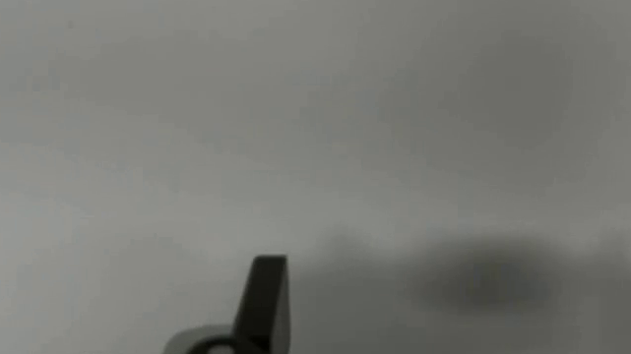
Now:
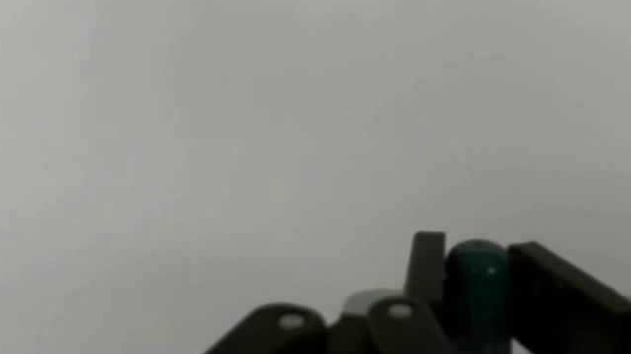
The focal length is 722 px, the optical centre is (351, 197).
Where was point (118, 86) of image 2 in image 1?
out of view
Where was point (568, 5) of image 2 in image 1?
[306, 173]
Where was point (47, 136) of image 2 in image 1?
out of view
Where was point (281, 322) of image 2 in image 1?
on the gripper
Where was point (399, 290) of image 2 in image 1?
on the gripper
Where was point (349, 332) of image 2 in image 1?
on the gripper
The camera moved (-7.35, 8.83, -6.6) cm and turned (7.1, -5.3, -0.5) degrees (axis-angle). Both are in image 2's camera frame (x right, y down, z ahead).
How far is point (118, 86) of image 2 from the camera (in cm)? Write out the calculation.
Match in image 1: out of view, so can't triangulate
Depth by eye ≈ 29.6 cm
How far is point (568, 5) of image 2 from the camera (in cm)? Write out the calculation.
Match in image 1: (306, 173)
Lens distortion: small
With the camera's turn undone = (306, 173) rotated by (-7.1, 5.3, 0.5) degrees = (373, 263)
Shift in y = 263 - 5 = 258 px
Pixels from centre = 263 - 197 = 66 px
Depth = (focal length * move down - pixels from centre * move ahead) / shift = (722 * 8.83 - 66 * (-6.6)) / 258 = (6375.26 - (-435.6)) / 258 = 6810.86 / 258 = 26.4 cm
